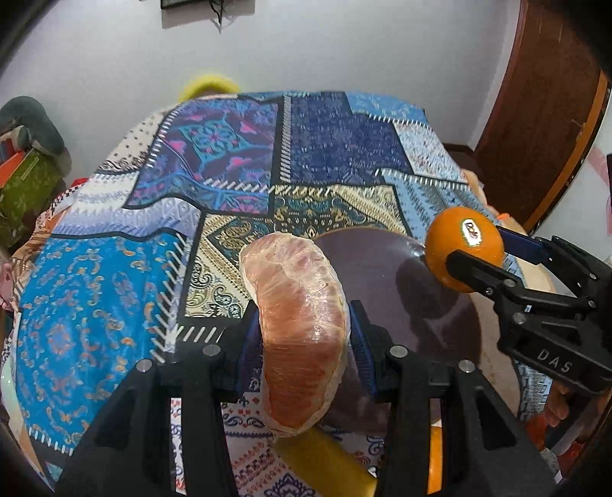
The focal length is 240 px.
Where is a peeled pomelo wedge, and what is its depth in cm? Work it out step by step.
Location: (294, 285)
Edges: (262, 337), (349, 324)
Apparent size = √((349 − 262)² + (337 − 324)²) = 88 px
True size ≈ 3.9 cm
Distance = focal length × true size ÷ apparent size = 240 × 3.9 ÷ 88 = 10.6 cm
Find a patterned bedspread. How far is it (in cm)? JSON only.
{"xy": [134, 275], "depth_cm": 18.0}
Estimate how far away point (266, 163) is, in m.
0.309
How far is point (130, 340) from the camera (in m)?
0.146
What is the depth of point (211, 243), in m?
0.223
